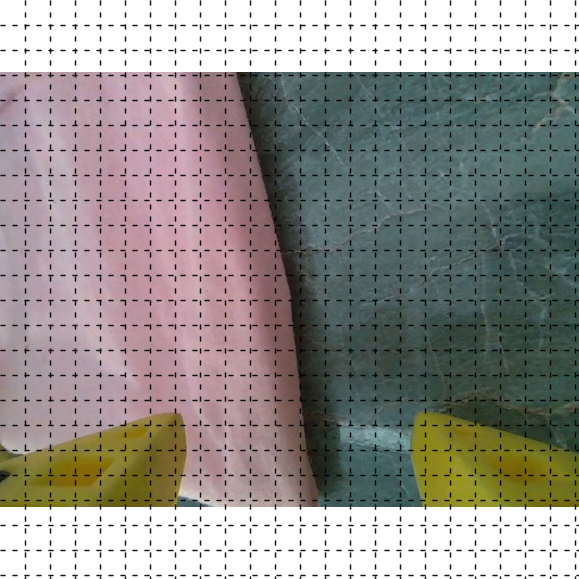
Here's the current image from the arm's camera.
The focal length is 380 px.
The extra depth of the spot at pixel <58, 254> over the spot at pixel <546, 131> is 10.3 centimeters.
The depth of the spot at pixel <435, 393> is 10.0 centimeters.
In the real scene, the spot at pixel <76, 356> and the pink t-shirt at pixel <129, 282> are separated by 6.1 centimeters, point to point.
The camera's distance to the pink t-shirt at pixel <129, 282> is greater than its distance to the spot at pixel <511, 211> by 6.9 centimeters.
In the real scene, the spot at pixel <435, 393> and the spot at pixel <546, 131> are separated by 6.8 centimeters, point to point.
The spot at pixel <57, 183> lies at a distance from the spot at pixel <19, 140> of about 4.3 centimeters.
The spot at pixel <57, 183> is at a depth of 17.6 centimeters.
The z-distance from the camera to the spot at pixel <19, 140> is 19.3 centimeters.
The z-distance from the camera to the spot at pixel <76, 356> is 18.4 centimeters.
